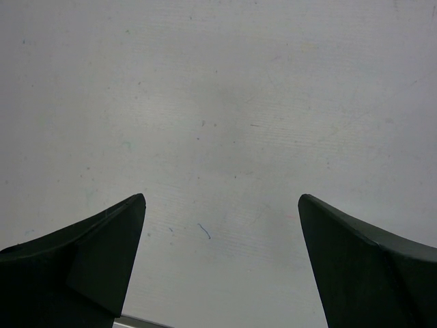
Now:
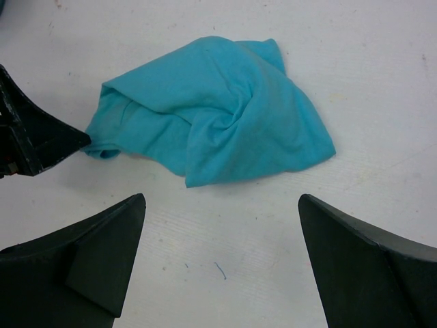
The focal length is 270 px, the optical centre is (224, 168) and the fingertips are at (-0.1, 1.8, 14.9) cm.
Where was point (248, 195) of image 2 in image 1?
[226, 154]
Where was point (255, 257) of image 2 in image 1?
[237, 215]
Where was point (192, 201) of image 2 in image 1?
[170, 166]
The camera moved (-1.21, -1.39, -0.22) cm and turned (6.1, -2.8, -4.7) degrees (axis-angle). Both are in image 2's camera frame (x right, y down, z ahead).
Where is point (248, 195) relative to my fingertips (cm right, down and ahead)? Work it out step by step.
Match in image 1: (226, 154)
Lens distortion: small
Corrected for the turn = (226, 154) rotated by (-6.1, 2.8, 4.7) degrees = (239, 184)
Shift in y = 184 − 195 = -11 px
Pixels from centre = 184 − 168 = 16 px
Depth = (focal length × move down − pixels from centre × move ahead) ÷ shift = (270 × (-1.39) − 16 × (-0.22)) ÷ (-11) = (-375.3 − (-3.52)) ÷ (-11) = -371.78 ÷ (-11) = 33.8 cm
Right of the camera = (x − centre x) × depth ÷ focal length = (248 − 224) × 33.8 ÷ 270 = 3.0 cm
Down from the camera = (y − centre y) × depth ÷ focal length = (195 − 168) × 33.8 ÷ 270 = 3.4 cm
Offset = (right, down, depth) − fingertips = (3.0, 3.4, 33.8) − (-0.1, 1.8, 14.9) = (3.1, 1.6, 18.9) cm
Between the fingers? no
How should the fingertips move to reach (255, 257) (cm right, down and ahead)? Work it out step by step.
Match in image 1: (237, 215)
Lens distortion: small, but there's too little parallax to triangulate reliably
Depth ≈ 32.2 cm
Right of the camera ≈ 3.8 cm
Down from the camera ≈ 10.8 cm
Offset = (right, down, depth) − fingertips = (3.8, 10.8, 32.2) − (-0.1, 1.8, 14.9) = (3.9, 9.0, 17.3) cm
Between the fingers? no
